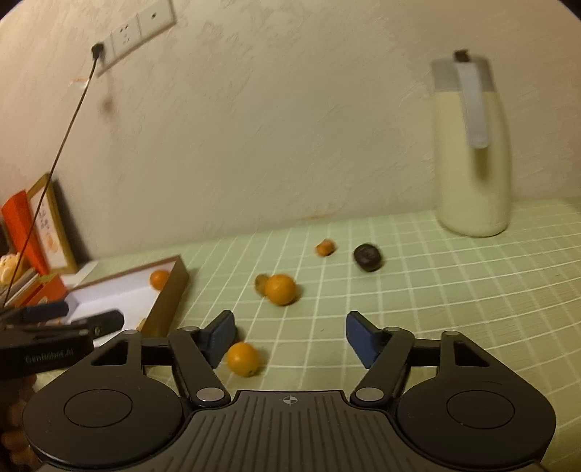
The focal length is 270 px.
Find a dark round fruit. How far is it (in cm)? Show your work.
Position in the image: (368, 256)
Edges: (361, 244), (374, 270)
Span in the image = √((374 - 361)² + (270 - 244)²) = 29 px
Physical span ≈ 3.9 cm
Depth = focal length · physical span / span in the image = 270 · 3.9 / 29 = 36.3 cm
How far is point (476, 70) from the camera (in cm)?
21.6
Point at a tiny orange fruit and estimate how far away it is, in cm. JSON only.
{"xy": [243, 359], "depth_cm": 24.3}
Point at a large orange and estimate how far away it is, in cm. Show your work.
Position in the image: (281, 287)
Edges: (264, 289), (296, 289)
Span in the image = 296 - 264 = 32 px
Physical span ≈ 3.9 cm
Depth = focal length · physical span / span in the image = 270 · 3.9 / 32 = 32.9 cm
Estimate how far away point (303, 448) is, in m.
0.04
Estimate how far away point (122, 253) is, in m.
0.71
